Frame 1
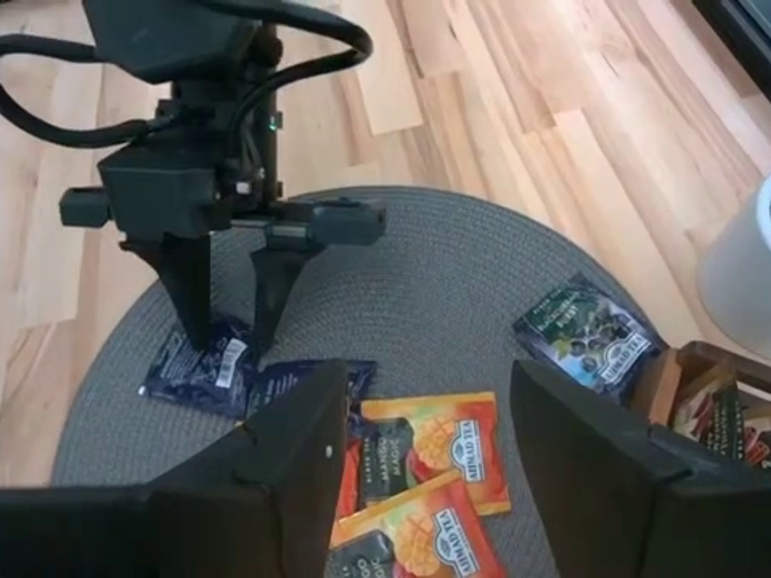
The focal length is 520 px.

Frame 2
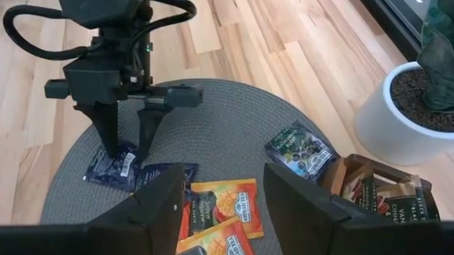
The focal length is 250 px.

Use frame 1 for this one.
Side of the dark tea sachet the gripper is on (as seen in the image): left
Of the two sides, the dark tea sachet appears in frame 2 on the right.
